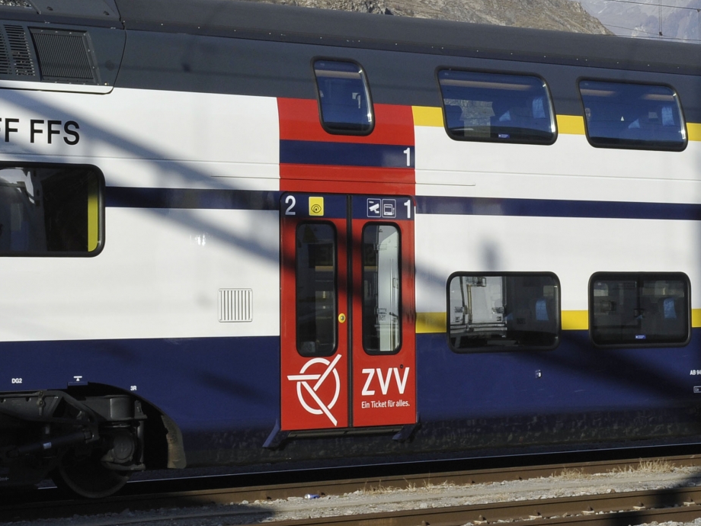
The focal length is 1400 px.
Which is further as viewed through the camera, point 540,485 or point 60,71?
point 540,485

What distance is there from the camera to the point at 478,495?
12.4 metres

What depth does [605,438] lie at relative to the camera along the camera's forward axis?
45.4ft

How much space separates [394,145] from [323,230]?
1041mm

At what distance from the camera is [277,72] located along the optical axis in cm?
1202

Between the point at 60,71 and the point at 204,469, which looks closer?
the point at 60,71

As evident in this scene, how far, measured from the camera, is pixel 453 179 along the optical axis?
41.8 feet

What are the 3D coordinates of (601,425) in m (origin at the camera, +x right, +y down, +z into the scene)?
(2.45, 1.58, 13.70)

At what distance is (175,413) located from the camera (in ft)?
37.4

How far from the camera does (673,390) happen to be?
1401 cm

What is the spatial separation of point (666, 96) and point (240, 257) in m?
5.01

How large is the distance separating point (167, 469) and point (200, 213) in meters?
2.45

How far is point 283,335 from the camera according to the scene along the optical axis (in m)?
11.9

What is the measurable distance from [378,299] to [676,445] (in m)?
5.74

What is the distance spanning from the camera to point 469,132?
12880mm

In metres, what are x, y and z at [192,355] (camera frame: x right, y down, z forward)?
(-1.30, 0.76, 11.49)

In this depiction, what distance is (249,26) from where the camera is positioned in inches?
474

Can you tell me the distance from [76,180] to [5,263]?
34.0 inches

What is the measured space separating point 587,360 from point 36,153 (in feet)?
18.7

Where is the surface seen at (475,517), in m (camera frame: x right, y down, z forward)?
(0.99, 2.02, 11.18)
